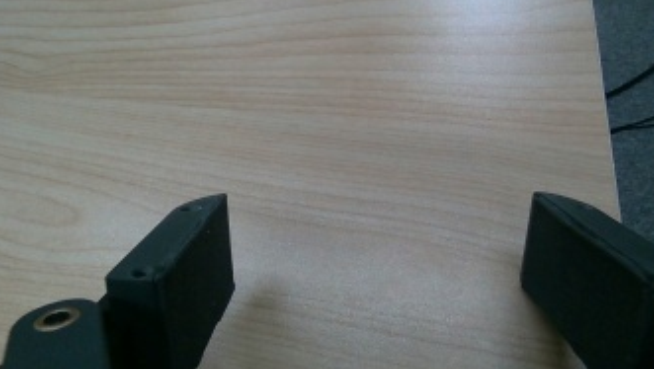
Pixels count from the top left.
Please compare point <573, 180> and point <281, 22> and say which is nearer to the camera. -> point <573, 180>
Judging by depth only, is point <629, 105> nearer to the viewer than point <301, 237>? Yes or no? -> no
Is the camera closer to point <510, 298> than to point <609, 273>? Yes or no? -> no
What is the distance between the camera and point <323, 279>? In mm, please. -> about 112 millimeters
